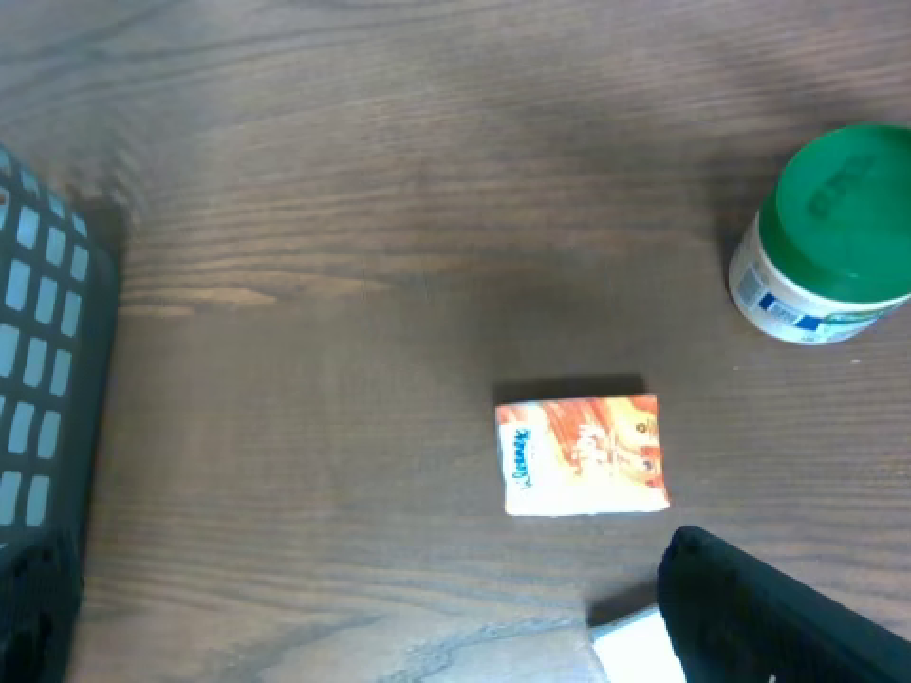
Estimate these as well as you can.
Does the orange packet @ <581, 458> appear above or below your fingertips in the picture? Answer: above
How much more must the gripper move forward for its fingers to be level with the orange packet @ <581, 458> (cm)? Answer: approx. 15.7 cm
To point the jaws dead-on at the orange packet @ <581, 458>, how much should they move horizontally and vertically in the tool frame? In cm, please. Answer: 9.9 cm to the right / 9.8 cm down
